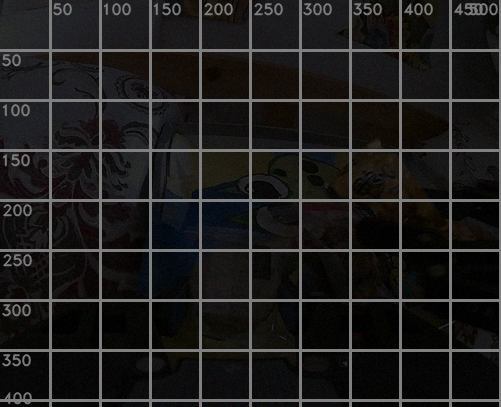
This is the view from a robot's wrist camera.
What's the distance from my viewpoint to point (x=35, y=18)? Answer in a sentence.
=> Point (x=35, y=18) sits 28.3 centimeters from the camera.
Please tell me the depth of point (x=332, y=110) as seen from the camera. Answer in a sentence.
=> Point (x=332, y=110) sits 41.0 centimeters from the camera.
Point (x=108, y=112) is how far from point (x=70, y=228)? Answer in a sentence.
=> The direct distance between point (x=70, y=228) and point (x=108, y=112) works out to 11.5 centimeters.
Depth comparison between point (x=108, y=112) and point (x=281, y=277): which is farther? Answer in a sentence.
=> Comparing how far point (x=108, y=112) and point (x=281, y=277) are from the camera, the farther is point (x=108, y=112).
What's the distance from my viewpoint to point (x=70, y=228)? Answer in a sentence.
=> Point (x=70, y=228) has a depth from the camera of 14.6 centimeters.
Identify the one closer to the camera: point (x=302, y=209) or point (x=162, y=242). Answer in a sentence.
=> In this photo, of point (x=302, y=209) and point (x=162, y=242), the one closer to the camera is point (x=162, y=242).
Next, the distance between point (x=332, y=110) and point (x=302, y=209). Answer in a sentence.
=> Between point (x=332, y=110) and point (x=302, y=209), the distance is 23.3 centimeters.
